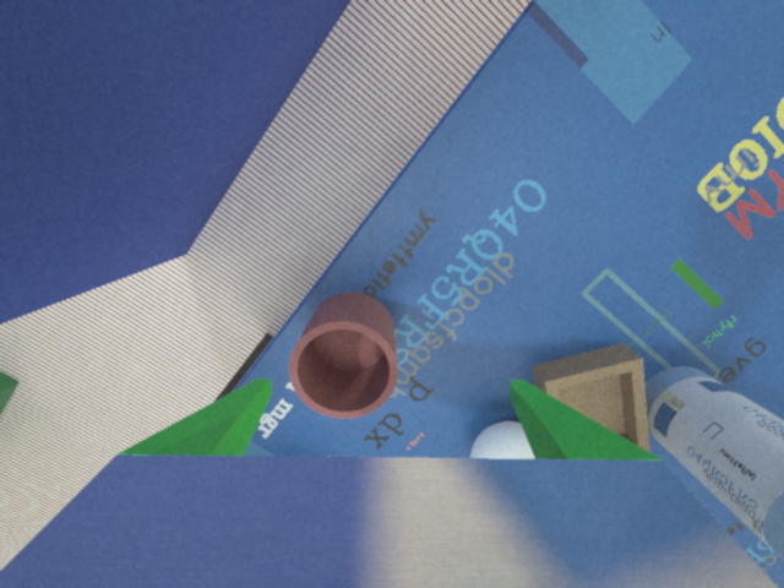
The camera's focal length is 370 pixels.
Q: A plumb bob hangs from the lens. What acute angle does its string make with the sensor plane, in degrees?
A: About 73°
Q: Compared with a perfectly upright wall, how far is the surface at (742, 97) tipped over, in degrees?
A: About 90°
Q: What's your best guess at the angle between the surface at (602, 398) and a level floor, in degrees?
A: About 0°
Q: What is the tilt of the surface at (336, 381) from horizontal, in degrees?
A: About 89°
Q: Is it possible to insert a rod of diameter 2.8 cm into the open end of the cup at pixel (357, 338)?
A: Yes
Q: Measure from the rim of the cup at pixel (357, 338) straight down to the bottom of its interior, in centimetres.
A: About 4.6 cm
